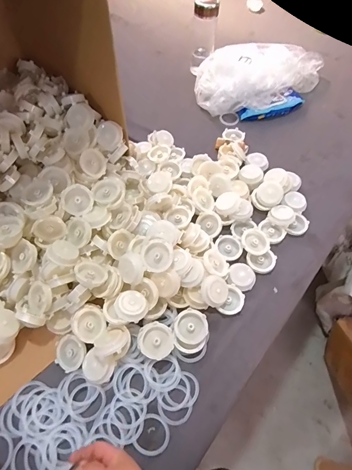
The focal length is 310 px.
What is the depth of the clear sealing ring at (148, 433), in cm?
48.7
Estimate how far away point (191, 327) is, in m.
0.550
